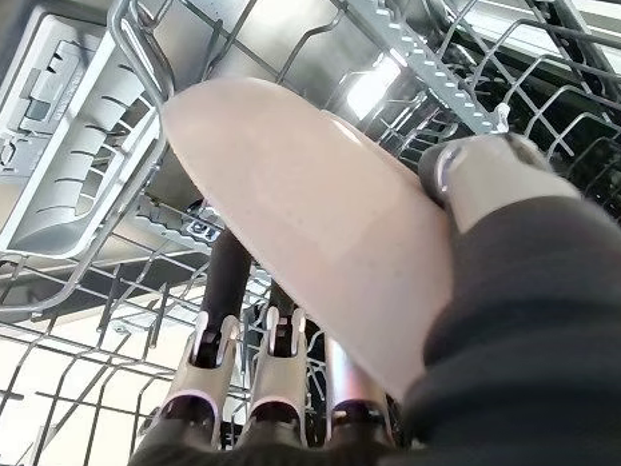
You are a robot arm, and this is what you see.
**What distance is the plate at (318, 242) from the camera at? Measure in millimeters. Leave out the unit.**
84

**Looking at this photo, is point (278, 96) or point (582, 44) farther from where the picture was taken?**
point (582, 44)

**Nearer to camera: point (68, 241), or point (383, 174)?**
point (383, 174)

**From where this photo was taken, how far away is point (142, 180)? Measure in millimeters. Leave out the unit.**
225

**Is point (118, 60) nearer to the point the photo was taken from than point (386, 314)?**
No.

